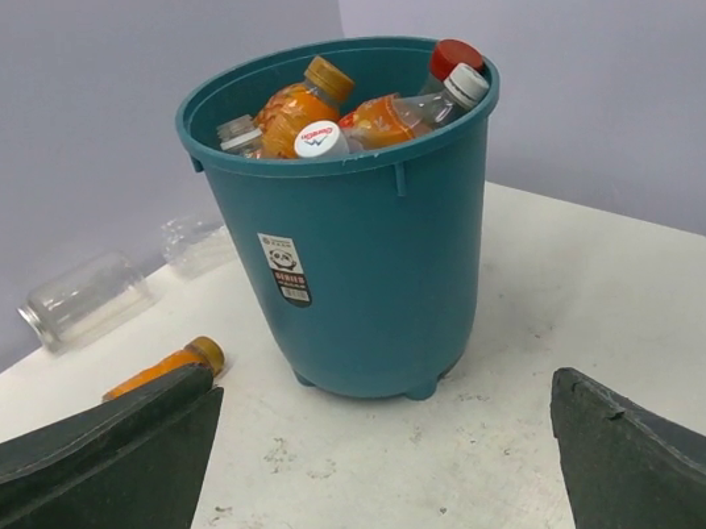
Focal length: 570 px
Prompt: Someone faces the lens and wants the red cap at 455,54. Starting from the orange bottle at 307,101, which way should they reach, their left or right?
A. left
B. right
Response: A

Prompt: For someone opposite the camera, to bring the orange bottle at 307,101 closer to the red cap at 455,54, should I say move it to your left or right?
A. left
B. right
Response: A

